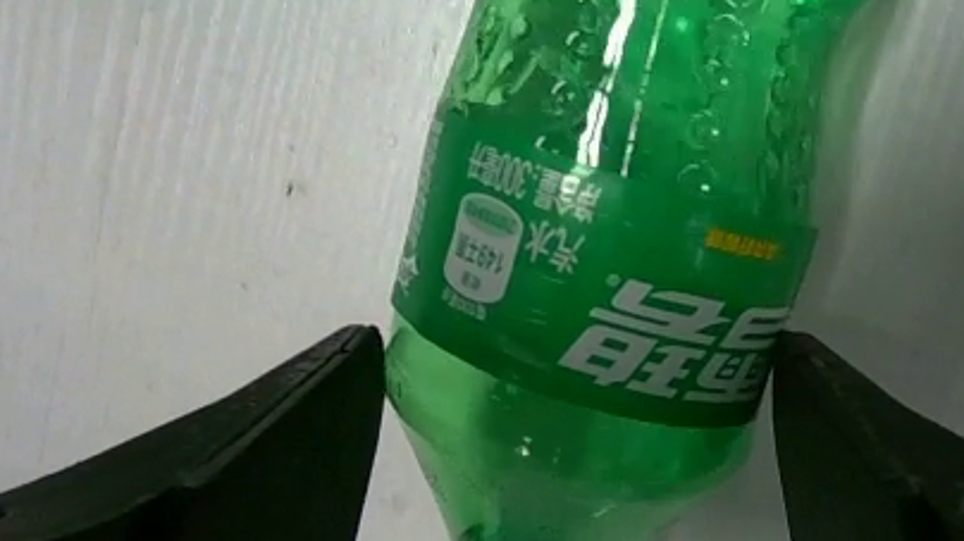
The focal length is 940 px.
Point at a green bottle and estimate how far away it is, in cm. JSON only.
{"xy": [640, 141], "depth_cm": 12.2}
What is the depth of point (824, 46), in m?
0.13
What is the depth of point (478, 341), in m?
0.13
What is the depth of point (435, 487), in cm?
14.2
